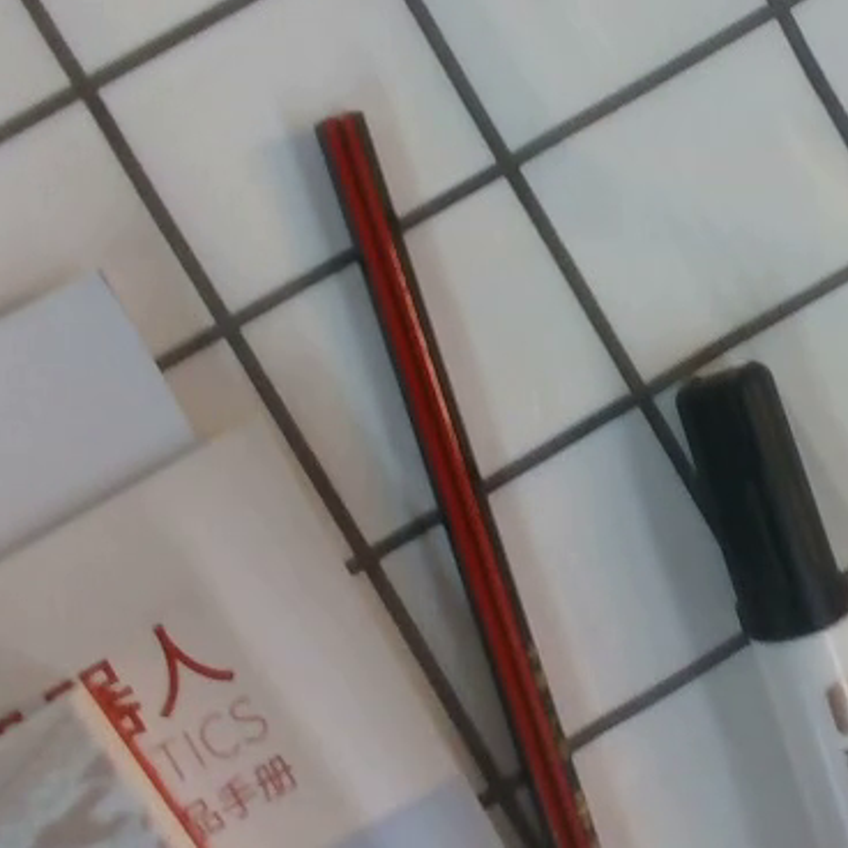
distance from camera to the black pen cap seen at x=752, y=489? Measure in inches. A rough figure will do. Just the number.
8
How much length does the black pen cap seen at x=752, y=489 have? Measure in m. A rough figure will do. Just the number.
0.04
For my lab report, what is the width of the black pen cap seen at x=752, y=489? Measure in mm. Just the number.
15
